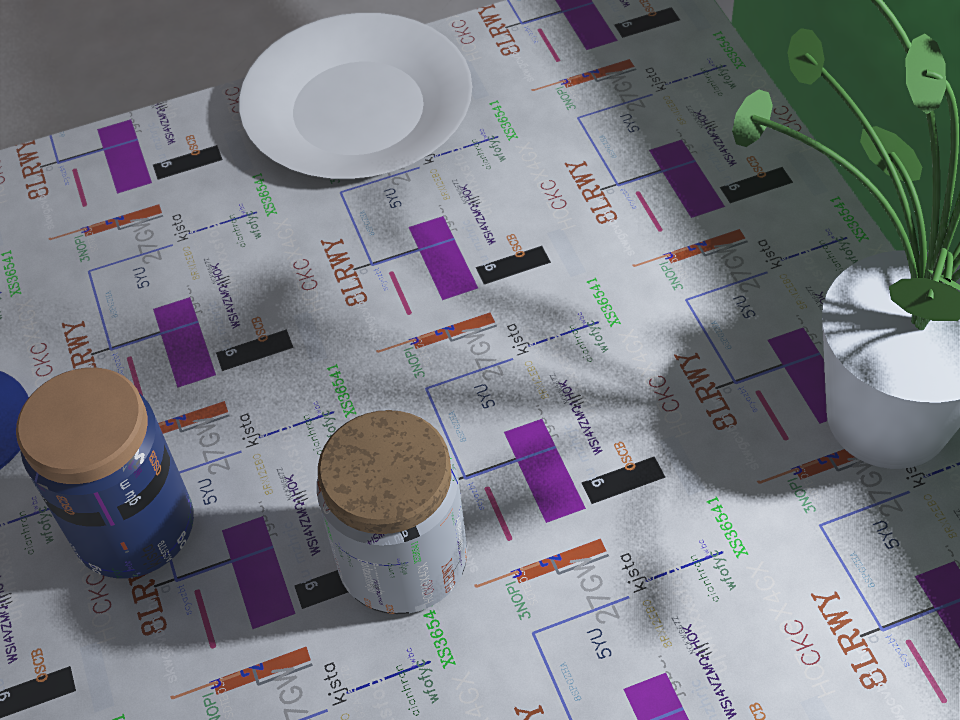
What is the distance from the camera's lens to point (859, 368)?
840 millimetres

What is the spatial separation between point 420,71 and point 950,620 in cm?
57.5

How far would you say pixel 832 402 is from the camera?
35.43 inches

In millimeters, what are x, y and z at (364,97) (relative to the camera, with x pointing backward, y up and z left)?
(-1128, 205, 90)

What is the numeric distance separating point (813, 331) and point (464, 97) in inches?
12.68

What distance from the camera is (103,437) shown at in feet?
2.65

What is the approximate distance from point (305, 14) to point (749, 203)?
1.32 m

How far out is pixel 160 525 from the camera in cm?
86.8

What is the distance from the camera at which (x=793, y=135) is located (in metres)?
0.79

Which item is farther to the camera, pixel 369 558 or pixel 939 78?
pixel 369 558

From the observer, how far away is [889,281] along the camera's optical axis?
875 millimetres

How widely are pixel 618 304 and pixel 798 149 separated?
199mm

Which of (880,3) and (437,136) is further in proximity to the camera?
(437,136)

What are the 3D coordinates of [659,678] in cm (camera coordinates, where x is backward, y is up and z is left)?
(-84.3, -18.6, -10.5)

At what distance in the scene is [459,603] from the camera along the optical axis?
34.56 inches

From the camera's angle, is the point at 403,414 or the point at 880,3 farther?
the point at 403,414

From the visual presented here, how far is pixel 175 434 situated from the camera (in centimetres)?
96.0

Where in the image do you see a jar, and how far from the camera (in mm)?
(105, 472), 805 mm
